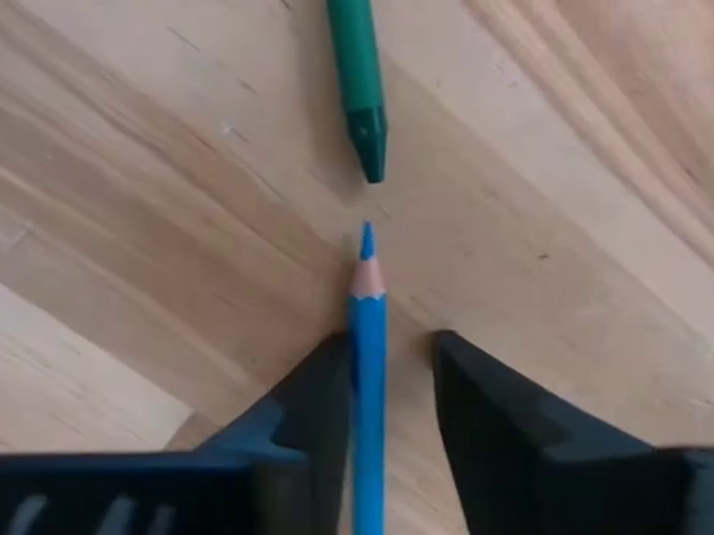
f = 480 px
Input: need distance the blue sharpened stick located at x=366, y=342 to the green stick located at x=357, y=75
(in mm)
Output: It's about 52mm.
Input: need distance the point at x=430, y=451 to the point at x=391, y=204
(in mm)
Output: It's about 60mm.
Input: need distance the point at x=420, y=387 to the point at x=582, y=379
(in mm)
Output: It's about 36mm.
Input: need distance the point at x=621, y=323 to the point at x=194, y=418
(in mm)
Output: It's about 97mm.
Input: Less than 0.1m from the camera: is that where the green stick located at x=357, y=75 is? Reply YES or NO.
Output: YES
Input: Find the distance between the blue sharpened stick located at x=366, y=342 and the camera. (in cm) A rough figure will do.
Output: It's about 10cm away.
